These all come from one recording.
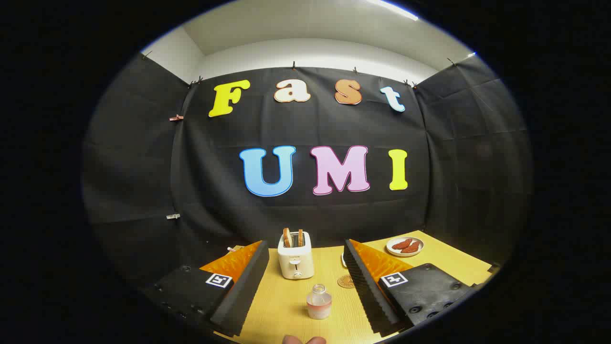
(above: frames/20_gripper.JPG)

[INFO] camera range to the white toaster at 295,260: 18 inches
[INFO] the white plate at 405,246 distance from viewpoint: 23 inches
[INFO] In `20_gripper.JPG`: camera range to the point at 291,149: 32 inches
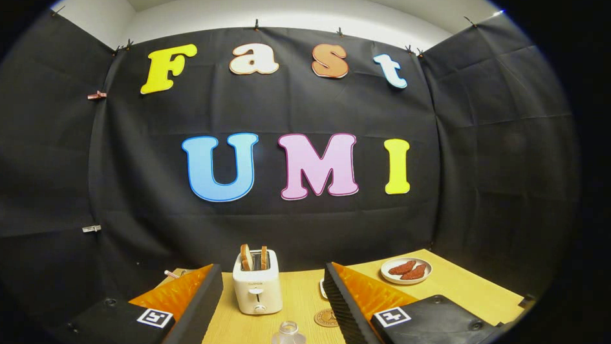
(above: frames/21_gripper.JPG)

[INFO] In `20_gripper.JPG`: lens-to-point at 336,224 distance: 33 inches
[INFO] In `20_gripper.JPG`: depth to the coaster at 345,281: 17 inches
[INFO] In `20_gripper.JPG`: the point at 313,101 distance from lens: 34 inches
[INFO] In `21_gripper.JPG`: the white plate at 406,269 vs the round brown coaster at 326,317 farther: the white plate
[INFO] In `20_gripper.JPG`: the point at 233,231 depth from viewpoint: 30 inches
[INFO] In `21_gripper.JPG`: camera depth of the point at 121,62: 26 inches
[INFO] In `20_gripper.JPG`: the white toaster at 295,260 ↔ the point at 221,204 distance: 22 inches
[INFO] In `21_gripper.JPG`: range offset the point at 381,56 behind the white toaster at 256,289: 24 inches
